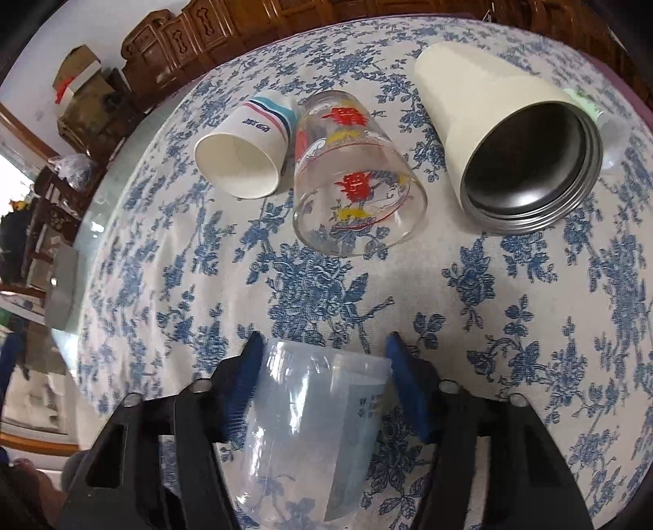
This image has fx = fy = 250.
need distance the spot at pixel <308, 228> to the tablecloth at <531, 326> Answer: 14.9 centimeters.
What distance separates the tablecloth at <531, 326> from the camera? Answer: 10.0 centimeters.
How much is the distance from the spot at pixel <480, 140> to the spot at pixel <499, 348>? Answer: 10.0 centimeters.
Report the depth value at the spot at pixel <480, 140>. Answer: 6.9 centimeters.
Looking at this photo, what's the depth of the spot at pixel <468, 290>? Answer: 12.0 centimeters.
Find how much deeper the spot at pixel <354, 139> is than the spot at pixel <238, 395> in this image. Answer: 2.2 centimeters.
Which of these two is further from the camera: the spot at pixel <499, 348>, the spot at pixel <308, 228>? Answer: The spot at pixel <308, 228>.
